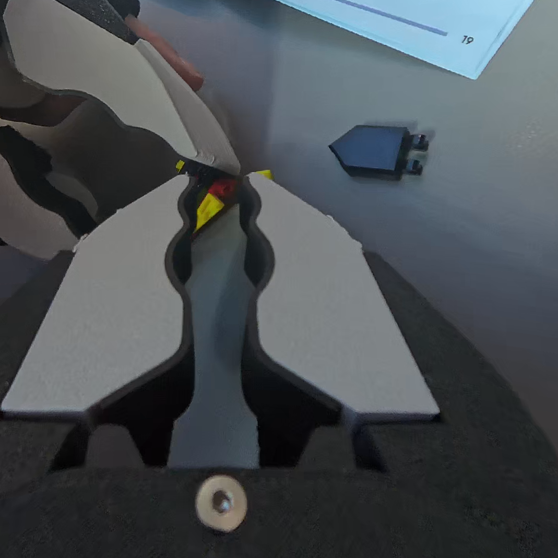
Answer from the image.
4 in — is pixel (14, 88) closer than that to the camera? no
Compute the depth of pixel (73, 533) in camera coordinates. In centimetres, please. roughly 4.9 cm
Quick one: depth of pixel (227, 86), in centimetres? roughly 16.8 cm
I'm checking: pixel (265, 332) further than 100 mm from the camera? no
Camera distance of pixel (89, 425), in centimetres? roughly 6.3 cm
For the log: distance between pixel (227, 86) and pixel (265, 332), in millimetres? roughly 131 mm
